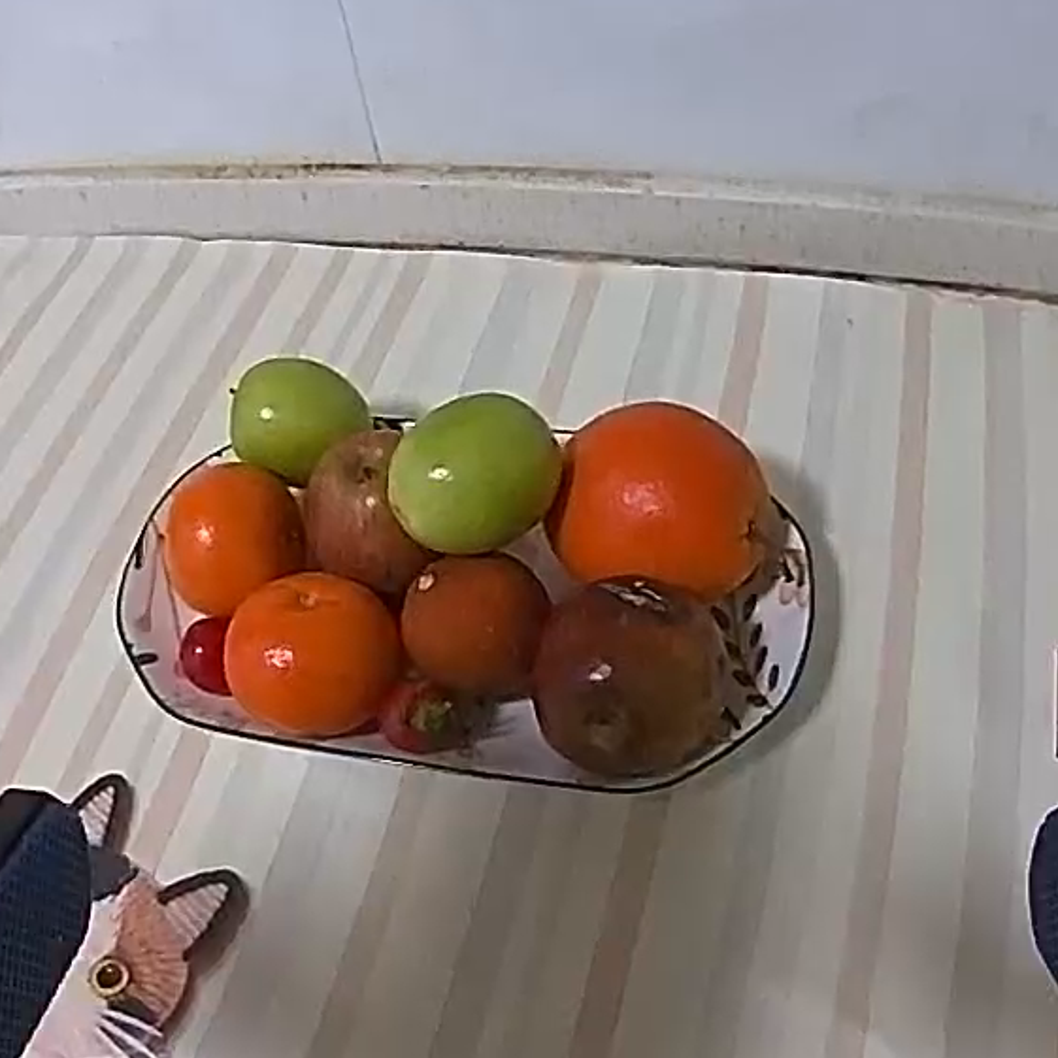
From the viewpoint of this photo, the fruit plate is 0.43 m away.
From the viewpoint of this photo, the large orange at (662, 496) is 0.40 m away.
In reality, the large orange at (662, 496) is 0.07 m wide.
